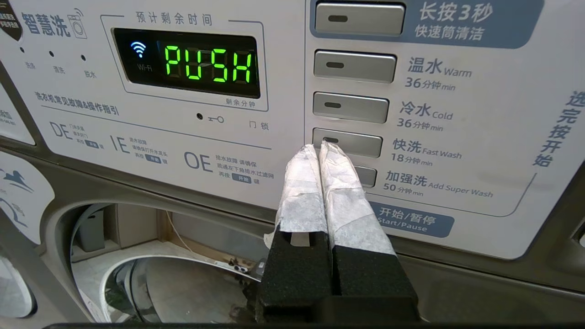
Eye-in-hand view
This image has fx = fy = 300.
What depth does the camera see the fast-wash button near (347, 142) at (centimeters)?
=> 14.0 cm.
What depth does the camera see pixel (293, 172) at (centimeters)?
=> 11.3 cm.
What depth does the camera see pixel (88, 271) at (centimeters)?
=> 38.3 cm.
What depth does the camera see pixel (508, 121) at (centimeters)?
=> 11.8 cm.
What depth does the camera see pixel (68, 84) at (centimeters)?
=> 17.0 cm.
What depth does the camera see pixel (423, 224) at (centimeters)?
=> 15.2 cm.
